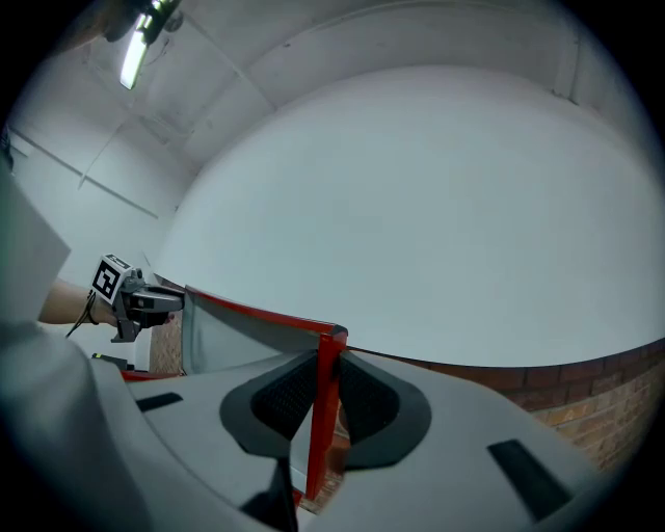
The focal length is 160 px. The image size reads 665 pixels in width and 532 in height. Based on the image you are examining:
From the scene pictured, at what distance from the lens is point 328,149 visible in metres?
0.440

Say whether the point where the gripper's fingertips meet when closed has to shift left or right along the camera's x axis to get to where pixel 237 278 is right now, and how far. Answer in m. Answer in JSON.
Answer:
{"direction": "left", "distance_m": 0.262}

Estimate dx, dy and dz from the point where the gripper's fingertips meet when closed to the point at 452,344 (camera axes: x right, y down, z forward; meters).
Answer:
(0.174, 0.055, 0.068)

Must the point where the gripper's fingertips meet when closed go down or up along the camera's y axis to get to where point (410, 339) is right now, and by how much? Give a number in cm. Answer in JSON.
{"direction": "down", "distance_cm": 5.0}

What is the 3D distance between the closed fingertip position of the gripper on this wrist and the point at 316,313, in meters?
0.171

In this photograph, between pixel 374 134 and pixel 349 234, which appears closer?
pixel 349 234

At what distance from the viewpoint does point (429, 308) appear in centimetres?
20.4

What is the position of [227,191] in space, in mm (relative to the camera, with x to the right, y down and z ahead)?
(-561, -401, 692)

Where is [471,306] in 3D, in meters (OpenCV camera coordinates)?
(0.199, 0.056, 0.180)

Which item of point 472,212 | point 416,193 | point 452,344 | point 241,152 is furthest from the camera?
point 241,152

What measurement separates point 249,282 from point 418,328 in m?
0.382

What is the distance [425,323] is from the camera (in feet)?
0.655

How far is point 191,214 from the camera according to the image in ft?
2.990

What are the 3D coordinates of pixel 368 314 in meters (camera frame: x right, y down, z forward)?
(0.056, 0.074, 0.238)

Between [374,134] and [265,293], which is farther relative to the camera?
[374,134]

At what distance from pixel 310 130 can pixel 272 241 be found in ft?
1.854

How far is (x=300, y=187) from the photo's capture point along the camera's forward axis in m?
0.419

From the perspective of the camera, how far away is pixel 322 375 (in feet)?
0.307

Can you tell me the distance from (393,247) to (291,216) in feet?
0.881

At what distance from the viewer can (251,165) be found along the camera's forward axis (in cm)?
66.8

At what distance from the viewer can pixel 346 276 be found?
274 mm

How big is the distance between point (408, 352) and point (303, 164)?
570 mm

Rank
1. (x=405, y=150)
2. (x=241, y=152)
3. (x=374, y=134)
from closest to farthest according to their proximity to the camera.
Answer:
1. (x=405, y=150)
2. (x=374, y=134)
3. (x=241, y=152)

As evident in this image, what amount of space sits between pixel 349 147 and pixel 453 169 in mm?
298

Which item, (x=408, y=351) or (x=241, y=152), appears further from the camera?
(x=241, y=152)

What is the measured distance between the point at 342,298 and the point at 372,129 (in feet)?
1.715

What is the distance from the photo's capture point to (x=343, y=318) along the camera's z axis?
25.1cm
